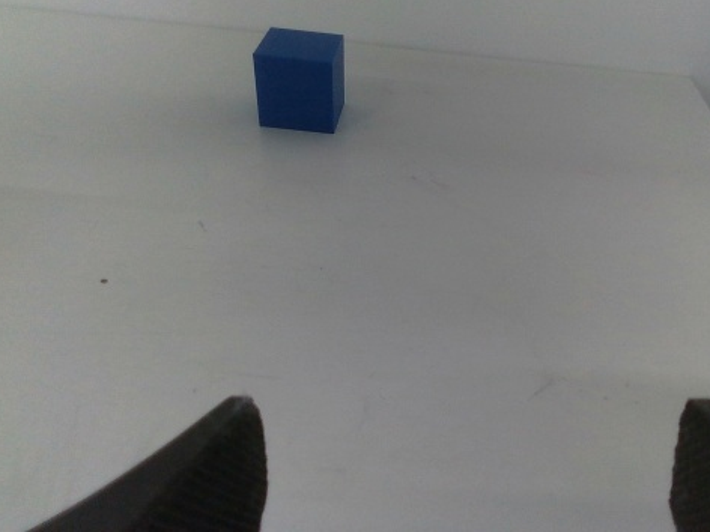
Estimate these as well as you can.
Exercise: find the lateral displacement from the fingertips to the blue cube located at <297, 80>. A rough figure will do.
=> Left 0.10 metres.
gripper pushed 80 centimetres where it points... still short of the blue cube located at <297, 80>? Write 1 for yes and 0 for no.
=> 0
